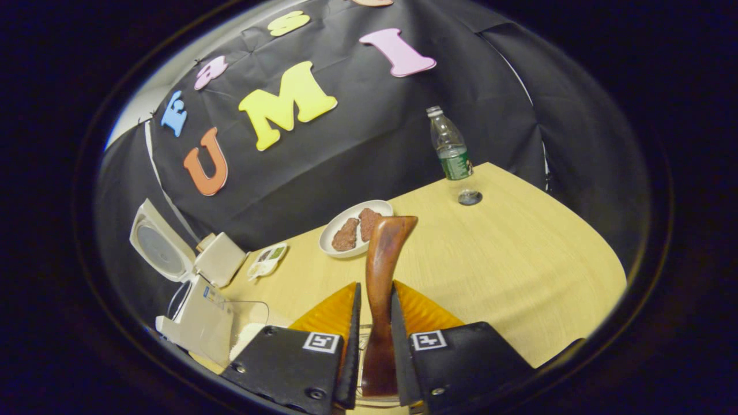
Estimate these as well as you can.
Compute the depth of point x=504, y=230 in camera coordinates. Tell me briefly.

Measured from the camera, point x=504, y=230 is 236 millimeters away.

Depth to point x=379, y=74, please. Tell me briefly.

The depth of point x=379, y=74 is 438 millimeters.

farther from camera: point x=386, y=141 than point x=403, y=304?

Yes

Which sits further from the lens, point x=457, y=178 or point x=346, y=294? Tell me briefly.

Of point x=346, y=294 and point x=457, y=178, the one farther from the camera is point x=457, y=178.

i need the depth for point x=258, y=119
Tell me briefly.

Point x=258, y=119 has a depth from the camera of 527 millimeters.

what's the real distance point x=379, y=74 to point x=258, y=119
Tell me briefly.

Straight-line distance, point x=379, y=74 to point x=258, y=119: 480 millimeters.

